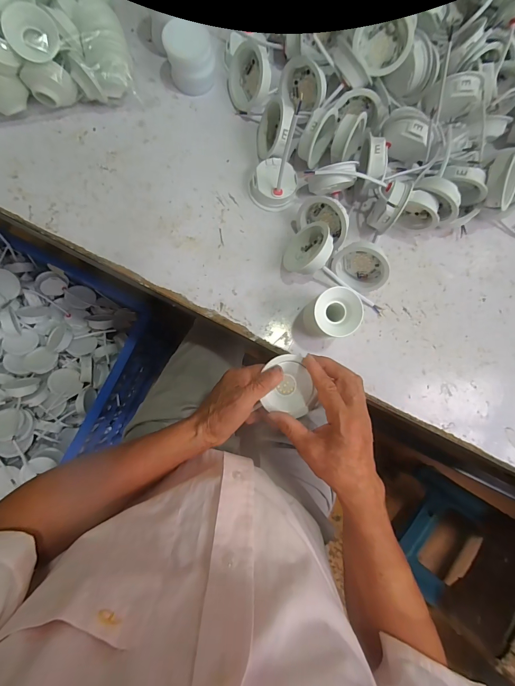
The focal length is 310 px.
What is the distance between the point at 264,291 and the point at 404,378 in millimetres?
227

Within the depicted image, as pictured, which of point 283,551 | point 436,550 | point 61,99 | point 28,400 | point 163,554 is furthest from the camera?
point 436,550

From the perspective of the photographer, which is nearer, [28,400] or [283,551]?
[283,551]

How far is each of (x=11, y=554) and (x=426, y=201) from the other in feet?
1.786

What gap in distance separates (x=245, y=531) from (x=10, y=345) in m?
0.766

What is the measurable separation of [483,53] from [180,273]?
0.529 metres

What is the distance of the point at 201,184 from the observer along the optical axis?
0.441 meters

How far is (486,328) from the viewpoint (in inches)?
17.88

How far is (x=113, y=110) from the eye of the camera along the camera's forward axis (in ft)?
1.447

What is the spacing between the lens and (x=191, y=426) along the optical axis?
32.2 cm

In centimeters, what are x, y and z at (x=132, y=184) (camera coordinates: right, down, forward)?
(-17.2, -21.9, 43.4)

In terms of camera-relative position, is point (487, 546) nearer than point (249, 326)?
No

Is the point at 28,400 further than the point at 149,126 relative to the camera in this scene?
Yes

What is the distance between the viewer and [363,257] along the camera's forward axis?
0.411 metres

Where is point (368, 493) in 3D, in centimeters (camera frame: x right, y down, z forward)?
(11.1, 15.1, 31.3)

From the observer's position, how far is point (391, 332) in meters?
0.439

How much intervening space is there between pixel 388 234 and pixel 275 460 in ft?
1.216

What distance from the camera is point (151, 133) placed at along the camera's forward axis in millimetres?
443

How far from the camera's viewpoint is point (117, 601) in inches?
7.56

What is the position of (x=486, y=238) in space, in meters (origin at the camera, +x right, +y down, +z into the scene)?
(0.344, -0.158, 0.472)

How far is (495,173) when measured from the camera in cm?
38.9

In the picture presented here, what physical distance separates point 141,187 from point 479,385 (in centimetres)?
54.6

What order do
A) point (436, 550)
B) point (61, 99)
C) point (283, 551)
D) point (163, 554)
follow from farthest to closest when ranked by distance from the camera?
point (436, 550), point (61, 99), point (283, 551), point (163, 554)
